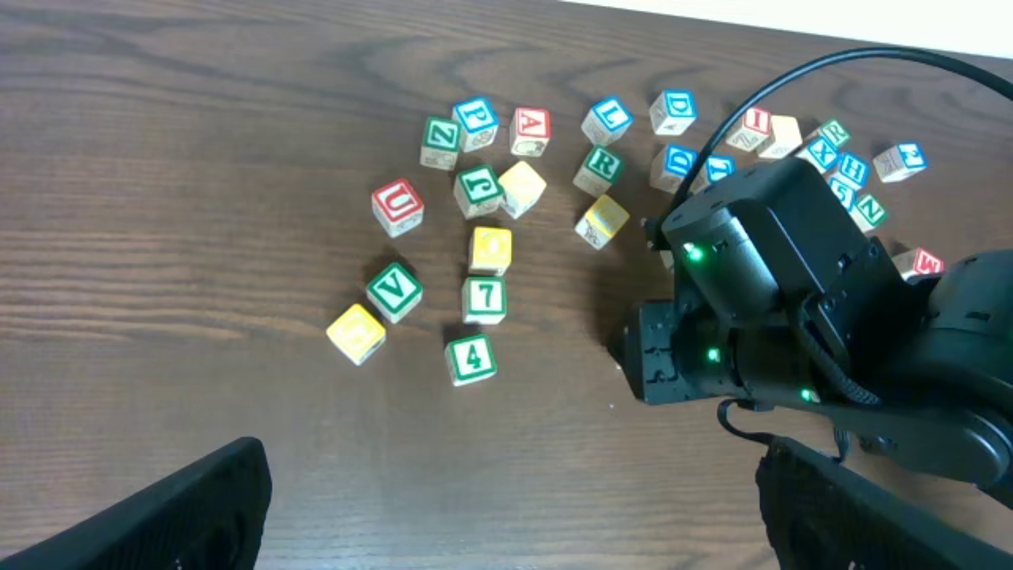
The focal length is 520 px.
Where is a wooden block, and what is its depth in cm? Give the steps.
Pixel: (356, 333)
Edge pixels: (339, 317), (373, 350)
Span in pixels = √((373 - 339)² + (350 - 317)²) = 47 px
Real span ≈ 3.4 cm
Distance = focal length · real span / span in pixels = 520 · 3.4 / 47 = 37.6 cm
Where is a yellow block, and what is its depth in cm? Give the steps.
Pixel: (491, 239)
Edge pixels: (489, 270), (493, 228)
Span in pixels = √((493 - 489)² + (270 - 228)²) = 42 px
Real span ≈ 3.4 cm
Distance = focal length · real span / span in pixels = 520 · 3.4 / 42 = 42.1 cm
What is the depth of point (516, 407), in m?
0.403
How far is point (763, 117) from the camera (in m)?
0.505
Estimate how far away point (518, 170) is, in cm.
42.9
